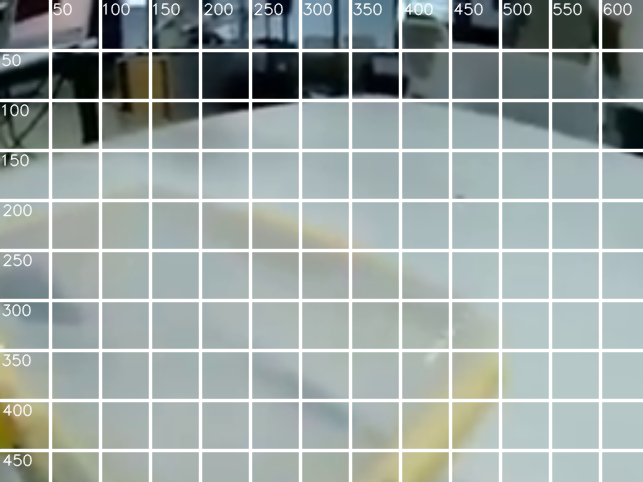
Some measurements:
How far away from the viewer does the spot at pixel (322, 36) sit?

5183 mm

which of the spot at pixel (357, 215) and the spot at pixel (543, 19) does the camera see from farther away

the spot at pixel (543, 19)

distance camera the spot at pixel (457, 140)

693 mm

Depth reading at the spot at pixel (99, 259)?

199 mm

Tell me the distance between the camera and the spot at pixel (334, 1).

5149 mm

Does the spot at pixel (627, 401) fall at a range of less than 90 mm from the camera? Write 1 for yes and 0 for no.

0

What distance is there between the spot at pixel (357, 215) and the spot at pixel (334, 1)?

5470 mm

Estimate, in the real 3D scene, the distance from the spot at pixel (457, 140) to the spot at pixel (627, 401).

542 mm

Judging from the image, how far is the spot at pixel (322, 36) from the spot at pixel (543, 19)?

3552 mm

